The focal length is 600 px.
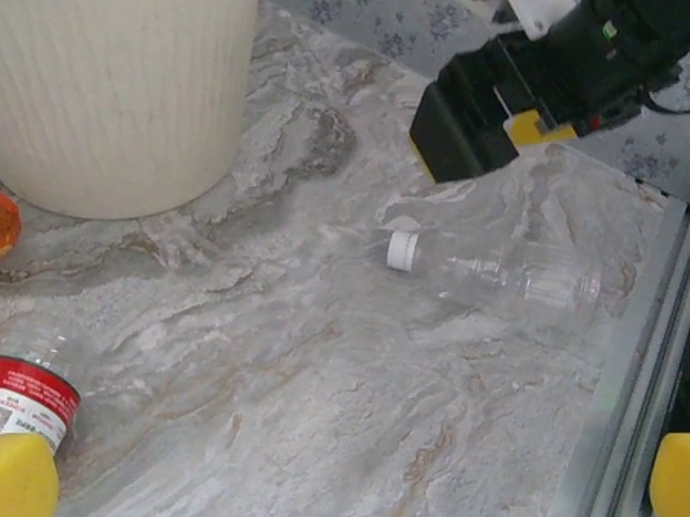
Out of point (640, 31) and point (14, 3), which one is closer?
point (640, 31)

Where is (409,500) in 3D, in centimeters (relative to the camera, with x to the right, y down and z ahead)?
(4.0, 15.2, 38.0)

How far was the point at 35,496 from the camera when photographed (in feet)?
0.29

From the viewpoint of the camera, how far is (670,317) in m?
0.52

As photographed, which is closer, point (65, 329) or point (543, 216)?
point (65, 329)

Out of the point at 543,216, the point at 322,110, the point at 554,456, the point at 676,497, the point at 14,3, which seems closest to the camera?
the point at 676,497

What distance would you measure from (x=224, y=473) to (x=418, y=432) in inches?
5.17

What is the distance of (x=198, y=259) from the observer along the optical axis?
0.47 metres

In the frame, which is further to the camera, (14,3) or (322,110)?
(322,110)

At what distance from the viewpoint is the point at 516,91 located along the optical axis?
30.9 centimetres

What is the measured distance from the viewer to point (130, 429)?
0.38m

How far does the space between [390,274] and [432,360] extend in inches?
3.27

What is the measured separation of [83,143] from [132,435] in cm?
20.2

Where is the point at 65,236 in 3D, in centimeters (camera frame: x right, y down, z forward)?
(-22.0, -1.8, 46.9)

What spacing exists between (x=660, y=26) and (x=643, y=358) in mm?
306

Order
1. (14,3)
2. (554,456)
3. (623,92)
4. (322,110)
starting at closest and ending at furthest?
(623,92) < (14,3) < (554,456) < (322,110)

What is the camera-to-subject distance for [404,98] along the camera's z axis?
0.67m

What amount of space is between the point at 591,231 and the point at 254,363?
1.141ft

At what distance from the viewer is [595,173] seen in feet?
2.07

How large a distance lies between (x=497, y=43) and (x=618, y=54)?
0.200 ft

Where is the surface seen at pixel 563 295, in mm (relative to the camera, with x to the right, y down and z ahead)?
(187, 32, 513)

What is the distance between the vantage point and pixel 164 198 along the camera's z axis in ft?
1.60

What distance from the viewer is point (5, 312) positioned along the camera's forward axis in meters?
0.42
